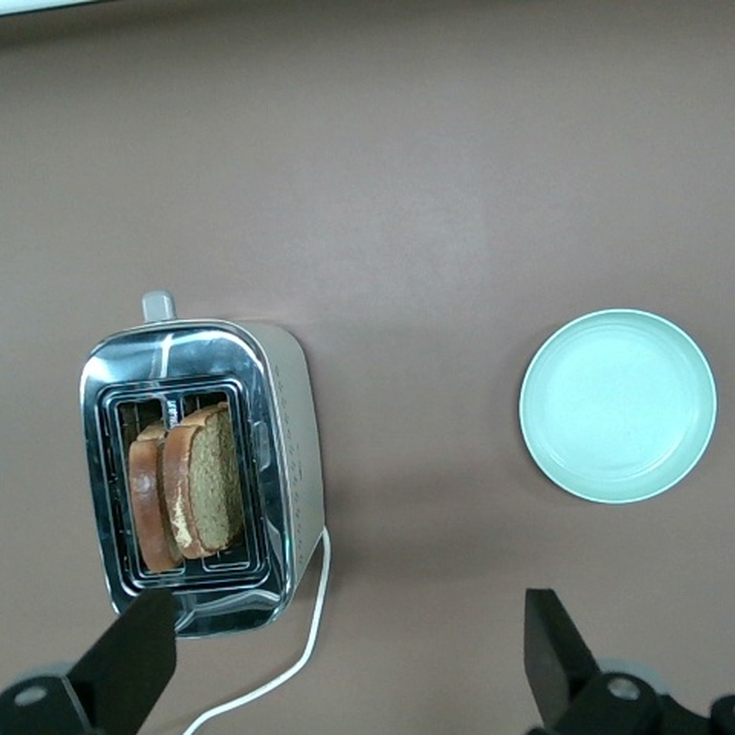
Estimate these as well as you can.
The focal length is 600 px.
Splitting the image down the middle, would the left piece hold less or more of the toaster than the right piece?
More
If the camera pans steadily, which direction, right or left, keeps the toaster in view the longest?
Left
